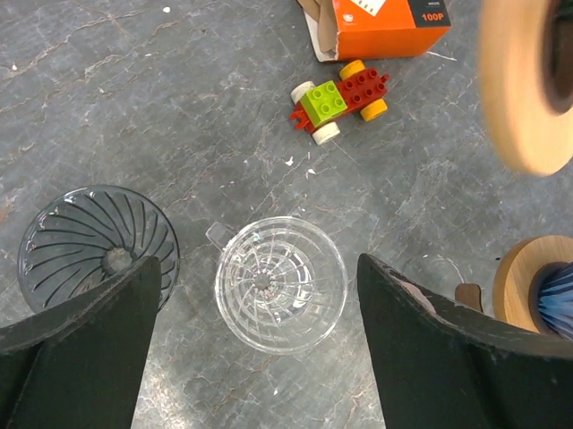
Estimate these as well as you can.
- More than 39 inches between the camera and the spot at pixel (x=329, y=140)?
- No
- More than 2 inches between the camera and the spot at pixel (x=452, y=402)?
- Yes
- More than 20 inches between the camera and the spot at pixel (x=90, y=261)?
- No
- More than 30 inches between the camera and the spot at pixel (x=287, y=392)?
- No
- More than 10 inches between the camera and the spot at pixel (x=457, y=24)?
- Yes
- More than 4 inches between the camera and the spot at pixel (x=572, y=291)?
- Yes
